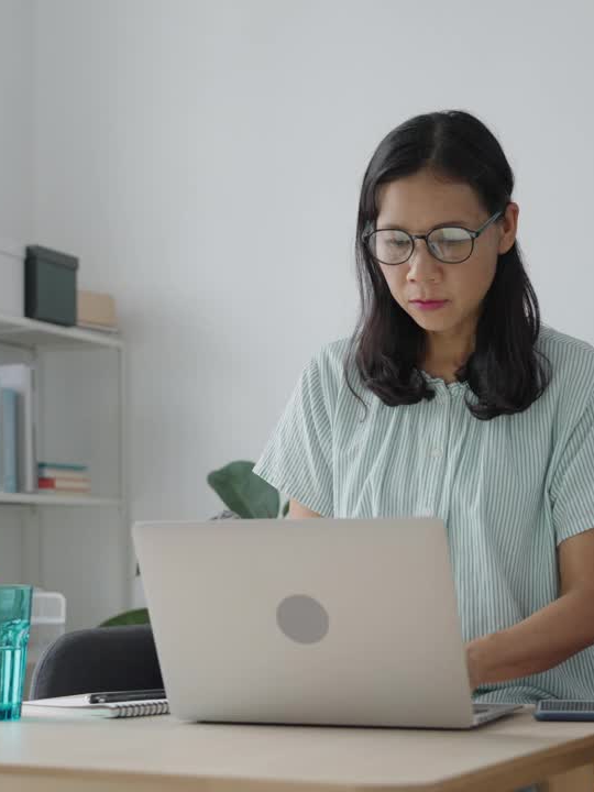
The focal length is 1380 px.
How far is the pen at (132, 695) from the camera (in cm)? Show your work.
Opposite edges: (88, 699), (165, 693)
True size across the line of sight ≈ 7.5 cm
Size in the image = sqrt((165 - 88)^2 + (699 - 693)^2) = 77 px
Distance = focal length * true size / size in the image = 1380 * 7.5 / 77 = 134.4 cm
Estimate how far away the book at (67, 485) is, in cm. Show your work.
Opposite edges: (36, 484), (90, 484)
True size across the line of sight ≈ 12.4 cm
Size in the image = 90 - 36 = 54 px
Distance = focal length * true size / size in the image = 1380 * 12.4 / 54 = 316.9 cm
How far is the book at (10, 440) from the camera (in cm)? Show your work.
Opposite edges: (10, 388), (12, 492)
True size across the line of sight ≈ 23.0 cm
Size in the image = sqrt((12 - 10)^2 + (492 - 388)^2) = 104 px
Distance = focal length * true size / size in the image = 1380 * 23.0 / 104 = 305.2 cm
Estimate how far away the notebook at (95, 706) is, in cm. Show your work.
Opposite edges: (22, 710), (168, 701)
True size across the line of sight ≈ 13.4 cm
Size in the image = sqrt((168 - 22)^2 + (710 - 701)^2) = 146 px
Distance = focal length * true size / size in the image = 1380 * 13.4 / 146 = 126.7 cm
